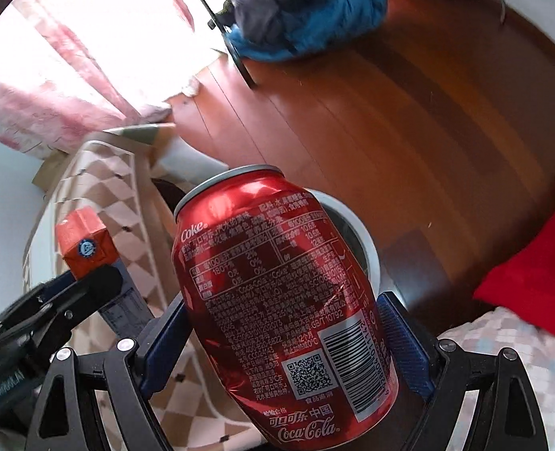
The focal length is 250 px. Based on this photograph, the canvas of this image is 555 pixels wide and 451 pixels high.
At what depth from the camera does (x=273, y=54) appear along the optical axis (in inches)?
26.68

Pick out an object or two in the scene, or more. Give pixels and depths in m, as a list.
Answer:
- red aluminium Coca-Cola can [283,314]: 0.079 m

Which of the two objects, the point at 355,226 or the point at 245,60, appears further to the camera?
the point at 245,60

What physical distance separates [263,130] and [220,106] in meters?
0.245

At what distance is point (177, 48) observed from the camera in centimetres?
74.4

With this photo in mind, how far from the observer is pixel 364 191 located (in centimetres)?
57.9

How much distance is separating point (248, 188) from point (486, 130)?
75.8 cm

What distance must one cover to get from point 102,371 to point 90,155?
0.431 metres

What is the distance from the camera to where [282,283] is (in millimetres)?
82

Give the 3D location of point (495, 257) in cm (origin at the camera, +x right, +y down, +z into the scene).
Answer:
(52.7, 7.8, 41.9)

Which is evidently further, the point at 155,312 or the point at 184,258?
the point at 155,312

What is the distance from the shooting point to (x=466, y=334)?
0.233 metres

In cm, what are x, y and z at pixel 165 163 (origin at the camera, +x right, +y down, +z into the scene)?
(-27.4, -15.2, 54.5)

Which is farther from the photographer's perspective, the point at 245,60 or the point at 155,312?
the point at 245,60

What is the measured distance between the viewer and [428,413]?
0.041 meters

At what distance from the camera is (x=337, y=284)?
0.274ft

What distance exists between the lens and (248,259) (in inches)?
3.33

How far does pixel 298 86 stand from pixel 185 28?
537 mm
